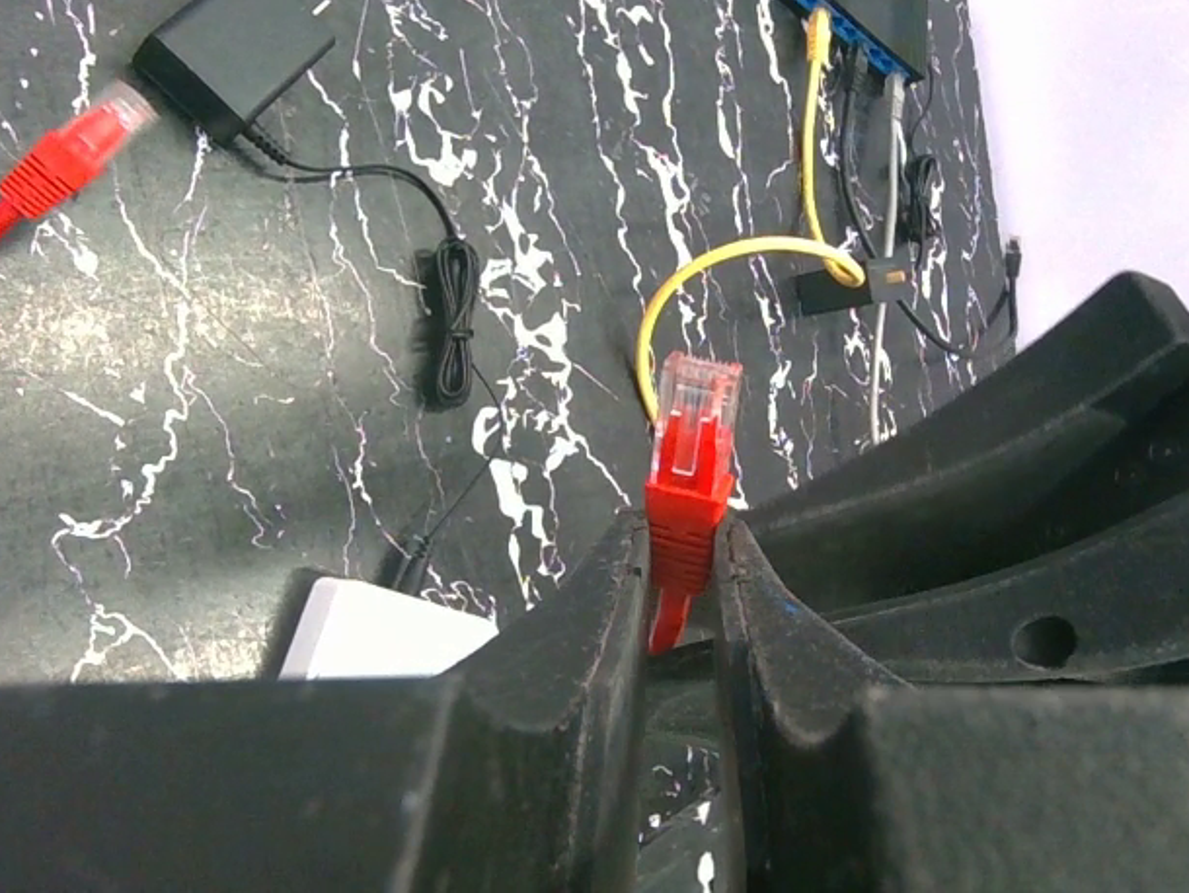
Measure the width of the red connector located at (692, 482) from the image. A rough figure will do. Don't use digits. Thirteen millimetres
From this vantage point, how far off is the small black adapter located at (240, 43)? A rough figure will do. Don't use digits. Two hundred sixty-five millimetres
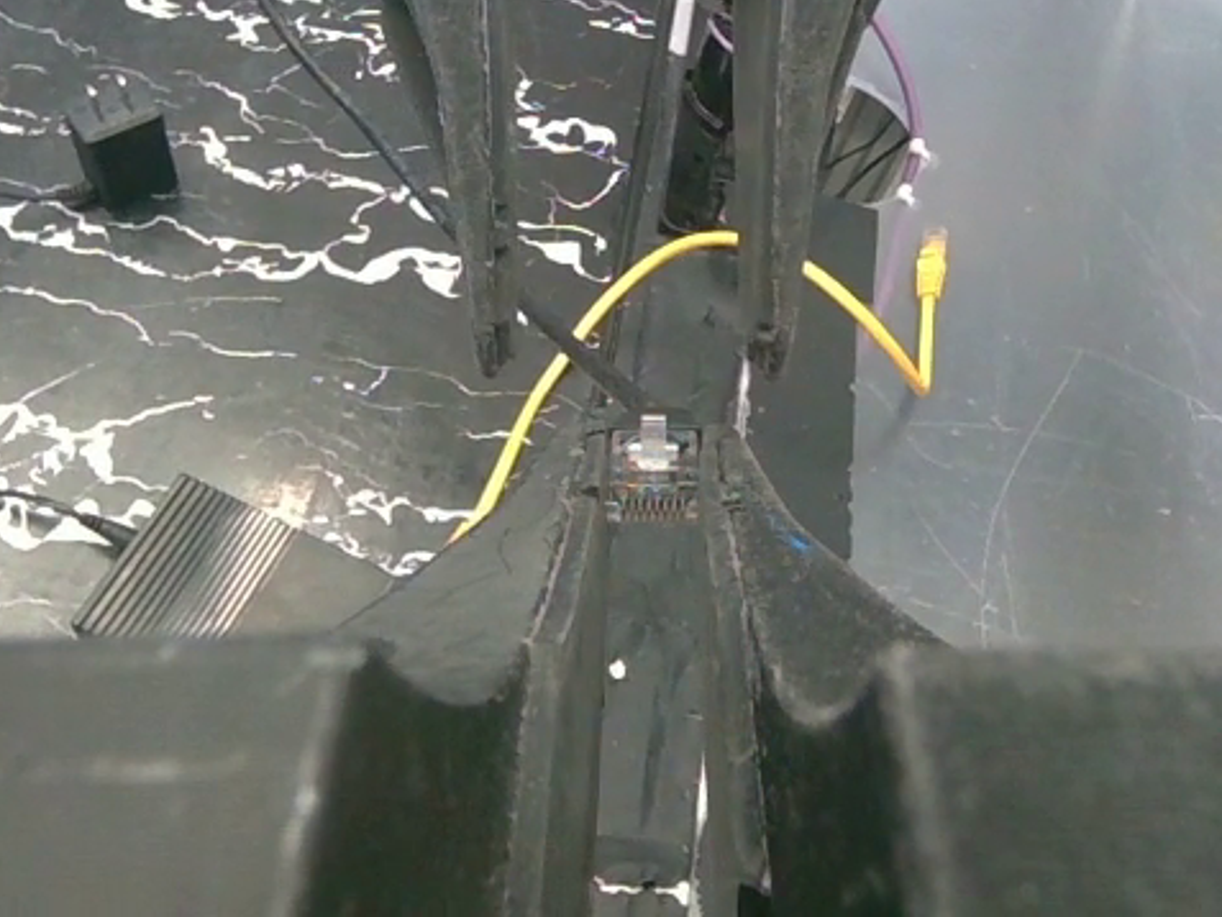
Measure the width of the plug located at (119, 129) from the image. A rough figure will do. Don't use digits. Thirty-five millimetres
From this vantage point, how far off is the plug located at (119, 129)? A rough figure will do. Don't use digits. Four hundred seventy millimetres
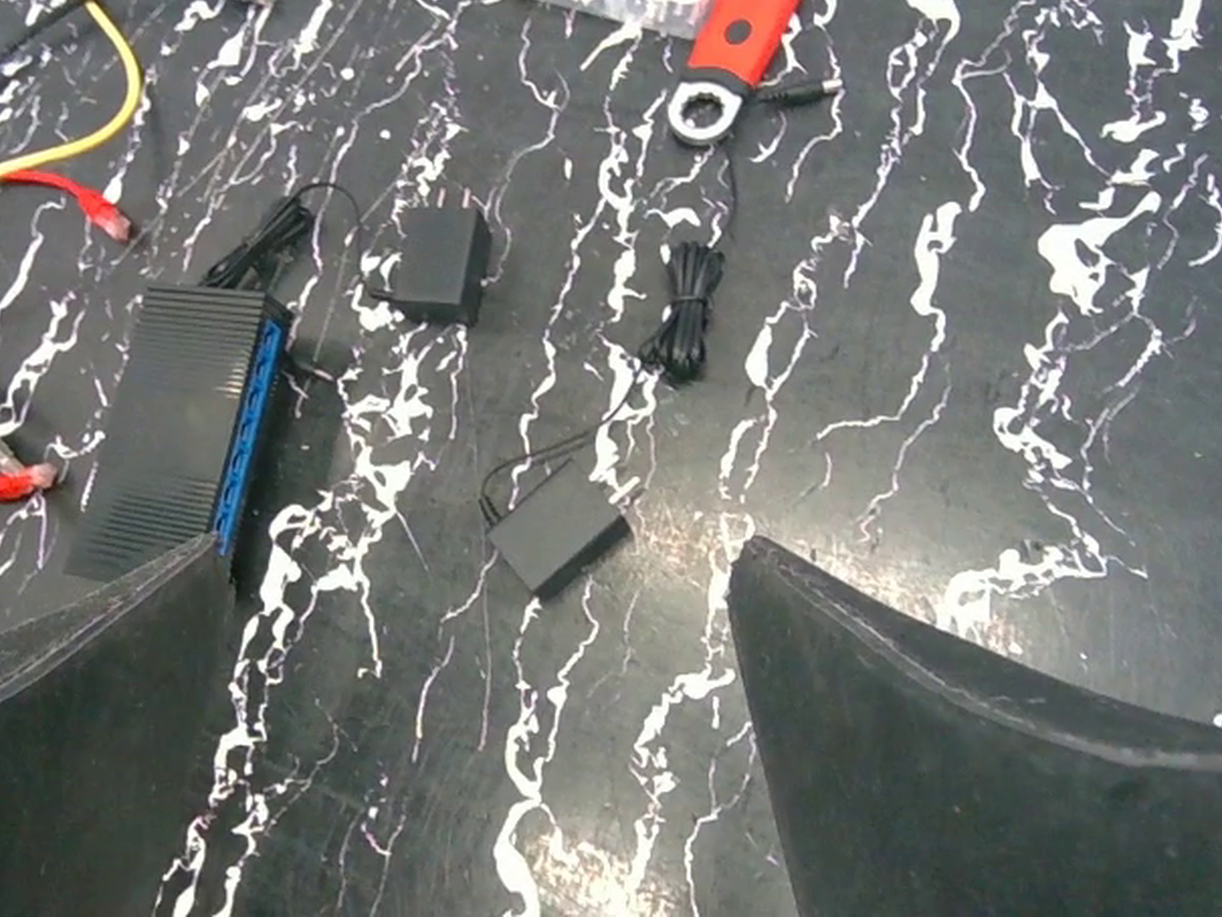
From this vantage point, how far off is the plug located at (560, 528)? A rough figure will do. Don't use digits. Three hundred fifty-five millimetres
